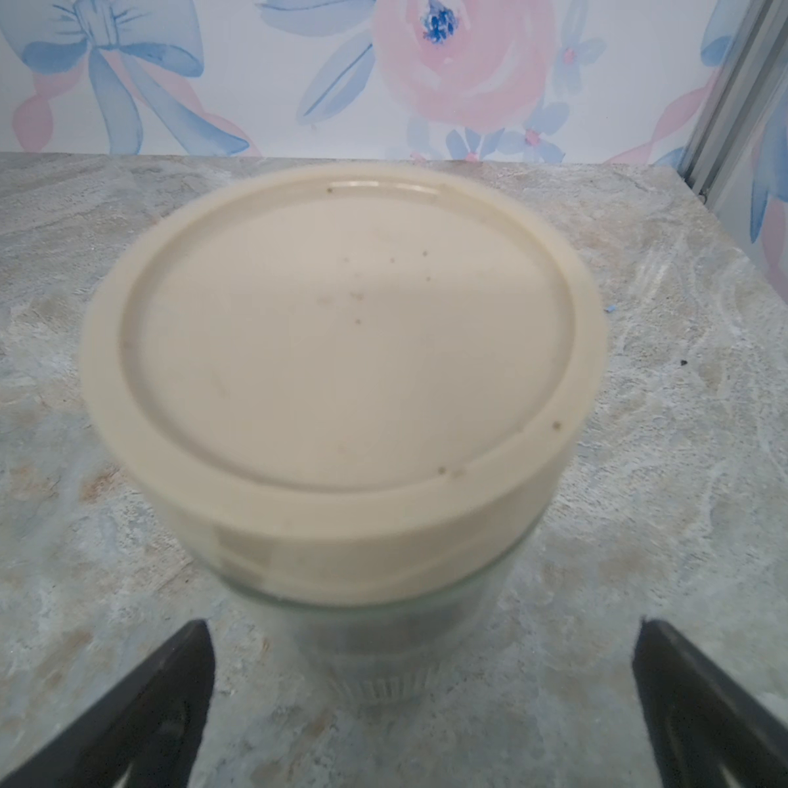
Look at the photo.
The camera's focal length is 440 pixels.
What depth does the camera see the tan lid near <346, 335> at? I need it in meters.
That's 0.070 meters.

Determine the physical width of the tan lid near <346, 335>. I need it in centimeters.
Best guess: 7.8 centimeters.

